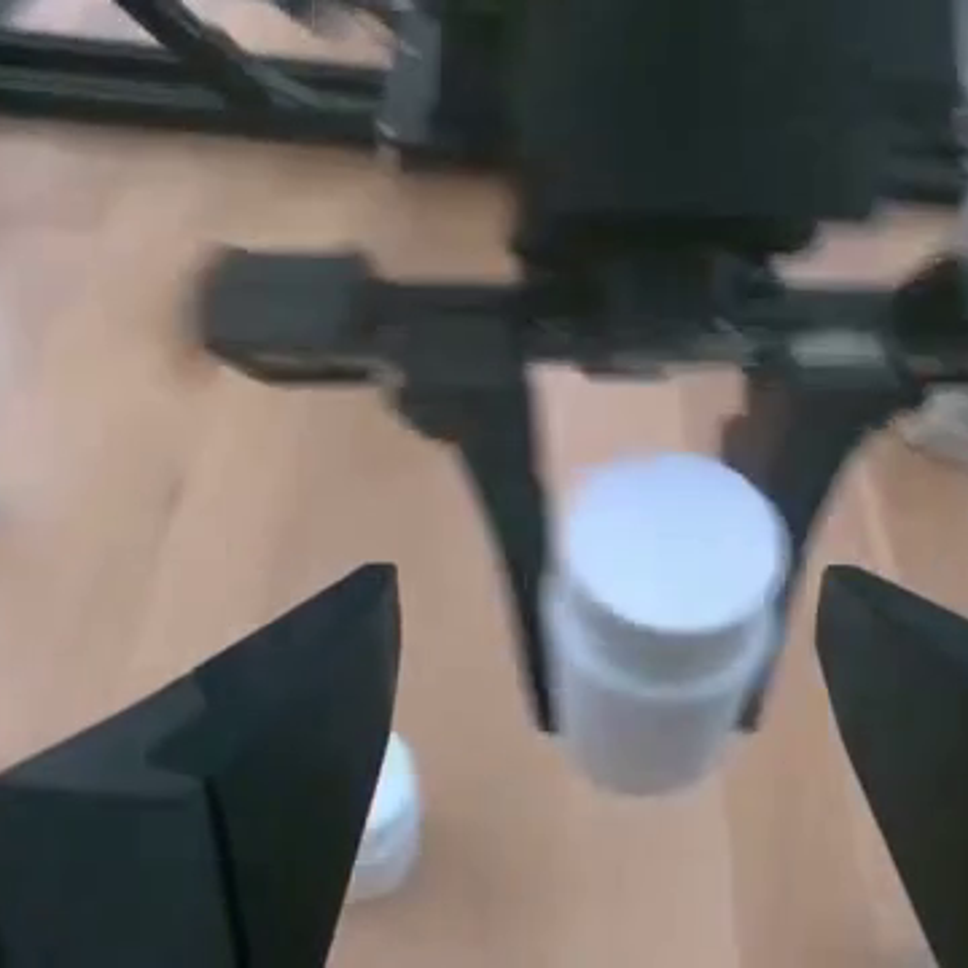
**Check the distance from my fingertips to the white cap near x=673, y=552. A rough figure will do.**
Approx. 0.04 m.

